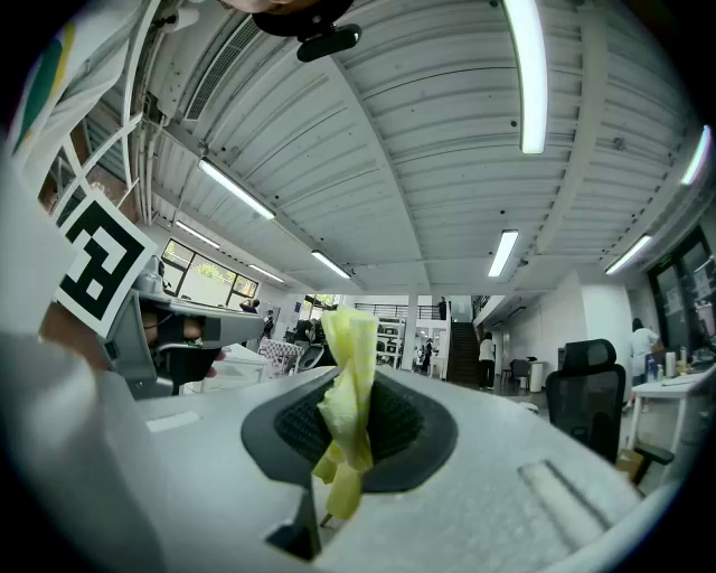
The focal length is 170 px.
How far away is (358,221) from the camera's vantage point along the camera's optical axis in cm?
253.9

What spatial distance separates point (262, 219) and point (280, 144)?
5.356 feet

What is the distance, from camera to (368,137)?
1187 millimetres

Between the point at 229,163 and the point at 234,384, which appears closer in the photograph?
the point at 234,384

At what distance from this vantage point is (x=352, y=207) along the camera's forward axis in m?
2.292

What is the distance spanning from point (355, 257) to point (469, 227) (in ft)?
7.455

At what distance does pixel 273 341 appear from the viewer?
3367mm

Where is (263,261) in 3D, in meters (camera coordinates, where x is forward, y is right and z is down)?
(4.424, -2.569, -0.618)

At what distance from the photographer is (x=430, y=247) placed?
2789 millimetres

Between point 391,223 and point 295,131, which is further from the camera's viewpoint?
point 391,223

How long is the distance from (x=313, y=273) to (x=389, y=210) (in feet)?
10.181

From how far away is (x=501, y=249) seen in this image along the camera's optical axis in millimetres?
1768

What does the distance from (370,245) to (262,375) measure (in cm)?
262.5

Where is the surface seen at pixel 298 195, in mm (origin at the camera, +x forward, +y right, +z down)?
(2208, -808, -1267)

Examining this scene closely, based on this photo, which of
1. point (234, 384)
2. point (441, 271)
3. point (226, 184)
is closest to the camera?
point (234, 384)

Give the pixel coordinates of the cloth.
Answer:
(349, 386)

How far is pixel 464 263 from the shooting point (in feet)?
9.747

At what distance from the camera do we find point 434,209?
2.011 meters
